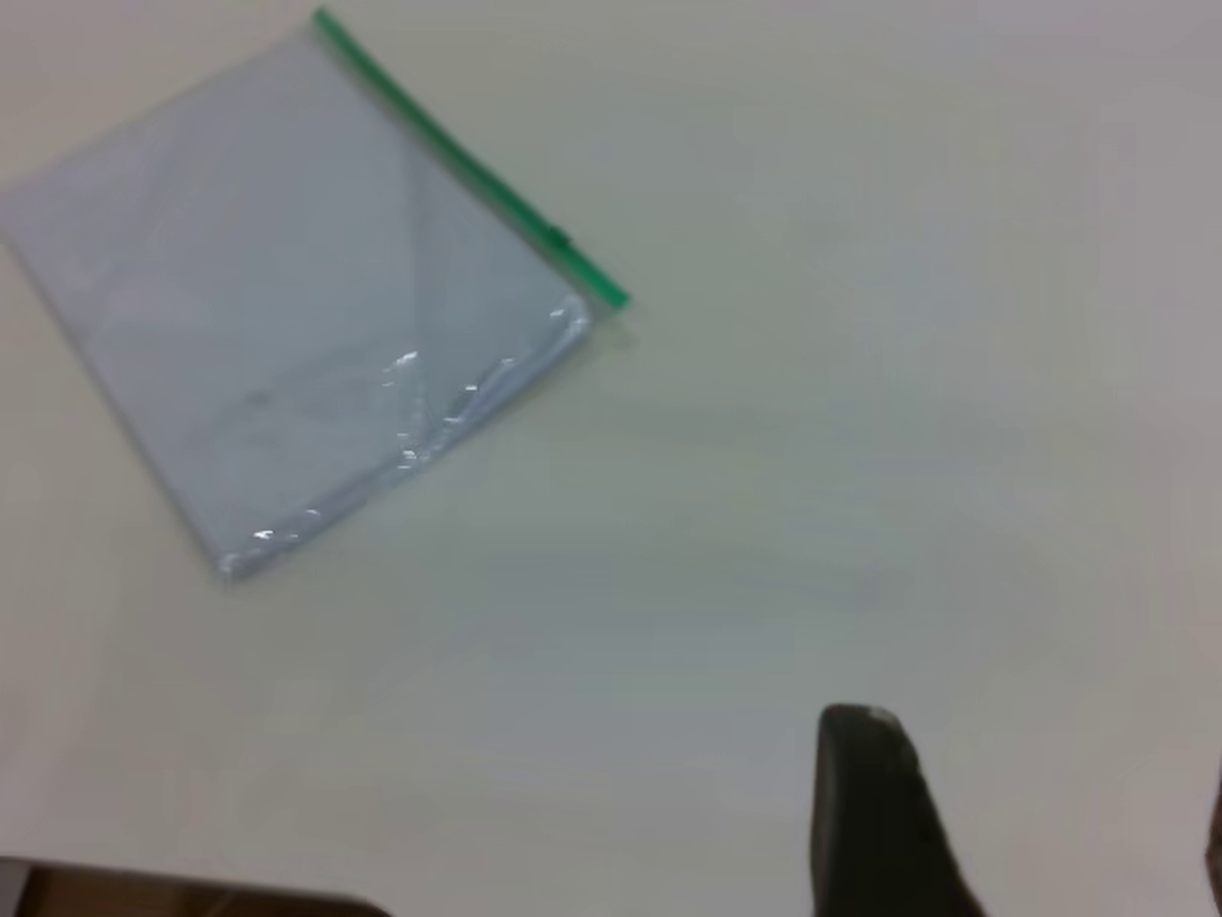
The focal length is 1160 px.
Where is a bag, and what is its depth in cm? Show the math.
Pixel: (289, 287)
Edges: (108, 396), (476, 159)
Apparent span = sqrt((476 - 108)**2 + (396 - 159)**2) = 438 px
Physical span ~ 23.2 cm
Depth = focal length * physical span / apparent span = 1160 * 23.2 / 438 = 61.4 cm
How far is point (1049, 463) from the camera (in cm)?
52.0
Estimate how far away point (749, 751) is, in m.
0.47
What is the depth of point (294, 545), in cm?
54.2
